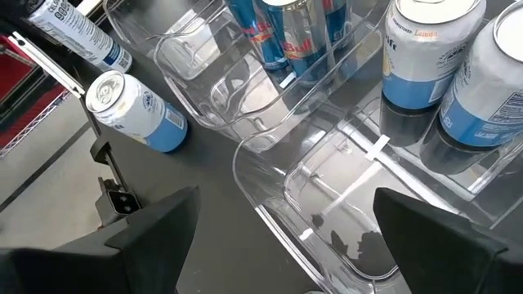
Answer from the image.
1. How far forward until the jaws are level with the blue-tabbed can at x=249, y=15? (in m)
0.225 metres
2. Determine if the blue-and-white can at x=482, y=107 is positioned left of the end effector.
No
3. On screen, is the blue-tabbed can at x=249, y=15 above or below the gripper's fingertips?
Above
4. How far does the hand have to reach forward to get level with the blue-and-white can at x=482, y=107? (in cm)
10.1 centimetres
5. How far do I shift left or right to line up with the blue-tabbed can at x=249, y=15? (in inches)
Left: 1.0 inches
